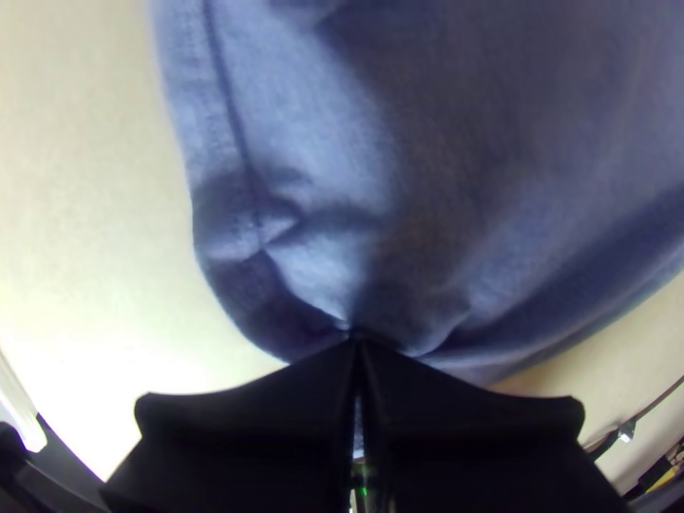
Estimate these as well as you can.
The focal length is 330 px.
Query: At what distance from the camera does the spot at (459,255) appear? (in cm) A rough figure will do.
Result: Looks like 11 cm.
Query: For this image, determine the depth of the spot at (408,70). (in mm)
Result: Estimated at 90 mm.
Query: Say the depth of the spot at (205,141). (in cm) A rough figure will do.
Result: Roughly 10 cm from the viewpoint.
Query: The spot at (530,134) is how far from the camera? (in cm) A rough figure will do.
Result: Roughly 10 cm.
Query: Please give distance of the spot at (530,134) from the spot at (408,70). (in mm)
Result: Looks like 50 mm.
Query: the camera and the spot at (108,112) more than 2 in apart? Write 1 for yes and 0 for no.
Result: 1
